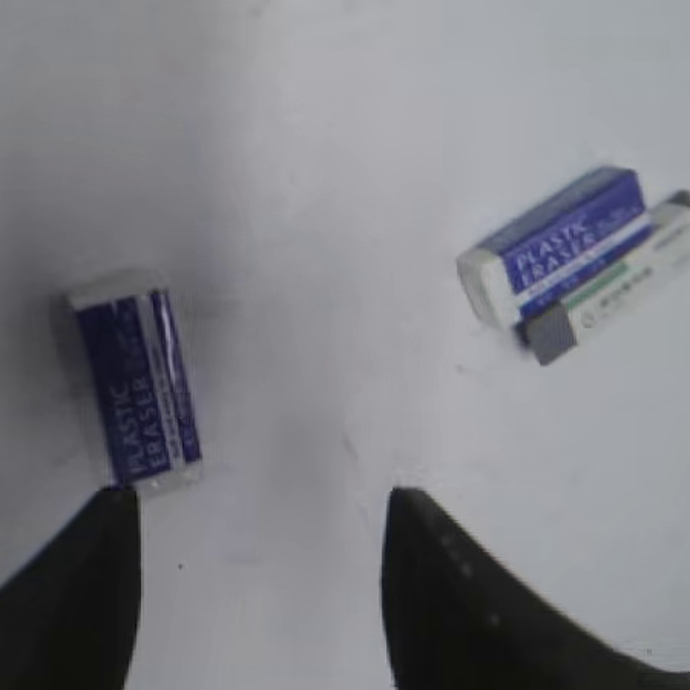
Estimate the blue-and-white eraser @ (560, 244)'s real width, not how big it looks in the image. Maybe 23 mm.
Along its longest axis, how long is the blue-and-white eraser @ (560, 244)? Probably 50 mm.
